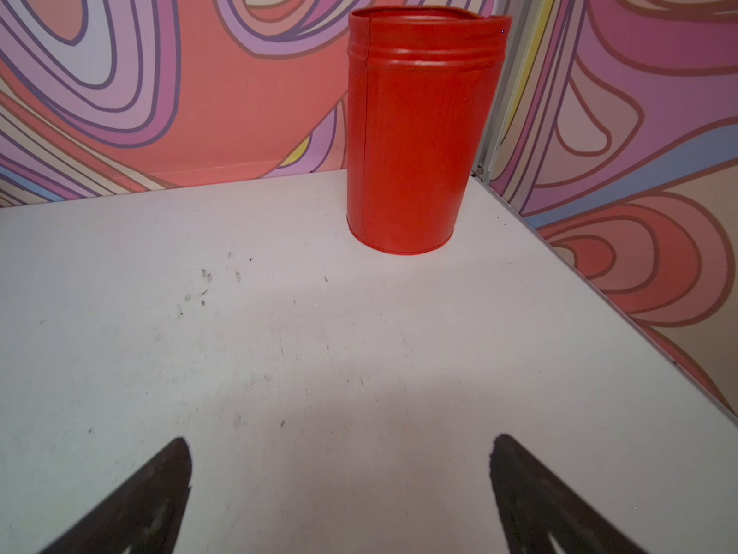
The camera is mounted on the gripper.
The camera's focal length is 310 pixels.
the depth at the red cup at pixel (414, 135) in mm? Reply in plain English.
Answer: The range from the camera to the red cup at pixel (414, 135) is 227 mm.
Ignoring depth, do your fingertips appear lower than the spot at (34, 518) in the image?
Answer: No.
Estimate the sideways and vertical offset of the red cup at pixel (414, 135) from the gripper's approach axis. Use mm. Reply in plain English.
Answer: To line the gripper up with the red cup at pixel (414, 135) in its own frame, it should move 49 mm right and 73 mm up.
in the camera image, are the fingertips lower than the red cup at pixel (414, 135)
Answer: Yes.
